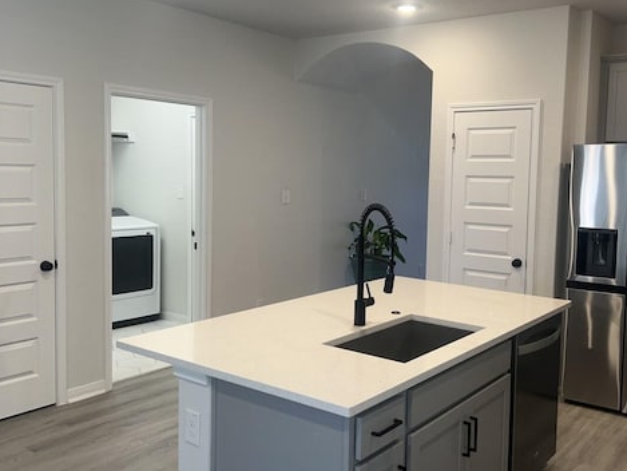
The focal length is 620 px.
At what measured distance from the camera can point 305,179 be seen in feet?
18.6

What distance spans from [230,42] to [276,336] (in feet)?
10.5

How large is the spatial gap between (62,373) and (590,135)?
3857 millimetres

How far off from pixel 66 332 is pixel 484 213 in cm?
292

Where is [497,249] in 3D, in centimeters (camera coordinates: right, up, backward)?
(132, -10, -435)

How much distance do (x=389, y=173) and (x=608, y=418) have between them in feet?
11.5

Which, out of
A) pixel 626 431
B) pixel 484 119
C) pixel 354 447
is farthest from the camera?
pixel 484 119

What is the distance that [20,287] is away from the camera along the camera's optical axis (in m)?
3.81

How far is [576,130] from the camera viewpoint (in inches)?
164

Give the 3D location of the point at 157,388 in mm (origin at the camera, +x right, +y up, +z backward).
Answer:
(-1062, -1042, -4338)

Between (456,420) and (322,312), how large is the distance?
774 mm

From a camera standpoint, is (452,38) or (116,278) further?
(116,278)

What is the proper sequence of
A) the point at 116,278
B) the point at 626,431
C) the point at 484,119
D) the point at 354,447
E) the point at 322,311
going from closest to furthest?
the point at 354,447
the point at 322,311
the point at 626,431
the point at 484,119
the point at 116,278

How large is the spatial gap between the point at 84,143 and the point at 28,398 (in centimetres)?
159

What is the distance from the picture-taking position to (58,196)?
3.90m

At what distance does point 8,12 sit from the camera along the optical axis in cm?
360

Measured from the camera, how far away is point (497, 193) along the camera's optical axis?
433cm

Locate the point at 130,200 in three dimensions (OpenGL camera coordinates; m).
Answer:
(-1.81, 0.36, -6.23)

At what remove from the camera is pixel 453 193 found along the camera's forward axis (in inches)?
178

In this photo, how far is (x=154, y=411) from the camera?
3937 mm

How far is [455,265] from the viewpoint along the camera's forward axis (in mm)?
4562

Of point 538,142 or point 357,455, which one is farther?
point 538,142

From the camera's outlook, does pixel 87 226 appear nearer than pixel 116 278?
Yes
